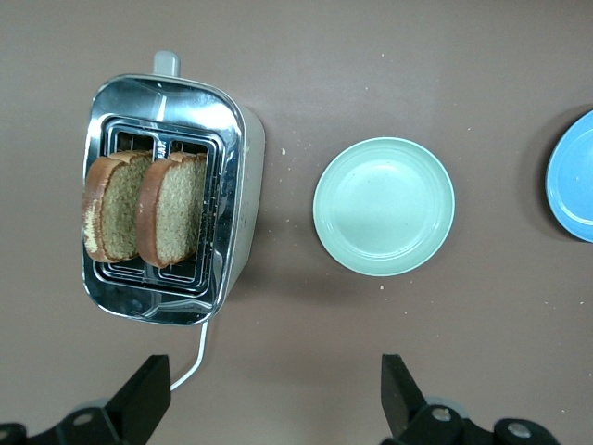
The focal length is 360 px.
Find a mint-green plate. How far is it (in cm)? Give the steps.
Position in the image: (384, 203)
Endpoints: (313, 206), (454, 206)
Apparent size = 454 - 313 = 141 px
Physical size ≈ 19.8 cm
Depth = focal length * physical size / apparent size = 360 * 19.8 / 141 = 50.6 cm
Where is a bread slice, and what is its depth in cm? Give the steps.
Position in the image: (116, 175)
Endpoints: (104, 261), (121, 151)
Apparent size = sqrt((121 - 104)^2 + (261 - 151)^2) = 111 px
Physical size ≈ 10.2 cm
Depth = focal length * physical size / apparent size = 360 * 10.2 / 111 = 33.1 cm
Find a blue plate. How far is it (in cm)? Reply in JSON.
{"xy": [569, 176], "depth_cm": 50.7}
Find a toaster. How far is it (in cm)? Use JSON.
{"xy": [163, 113], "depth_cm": 33.0}
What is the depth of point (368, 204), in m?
0.523
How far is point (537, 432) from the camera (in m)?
0.093
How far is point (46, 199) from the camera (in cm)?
53.7
